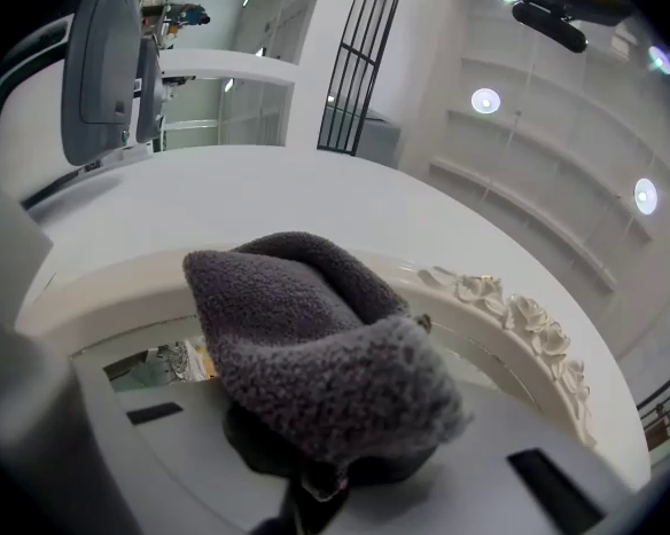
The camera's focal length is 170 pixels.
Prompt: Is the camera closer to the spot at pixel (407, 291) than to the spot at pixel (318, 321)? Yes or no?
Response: No

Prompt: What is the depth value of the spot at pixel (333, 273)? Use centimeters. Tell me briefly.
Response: 8.2 centimetres from the camera.

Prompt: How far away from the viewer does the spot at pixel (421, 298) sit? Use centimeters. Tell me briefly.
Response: Estimated at 14.5 centimetres.

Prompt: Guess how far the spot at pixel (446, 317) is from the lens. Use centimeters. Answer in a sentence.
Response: It's roughly 14.7 centimetres from the lens.

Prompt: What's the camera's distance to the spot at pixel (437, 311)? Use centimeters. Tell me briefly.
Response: Approximately 14.7 centimetres.

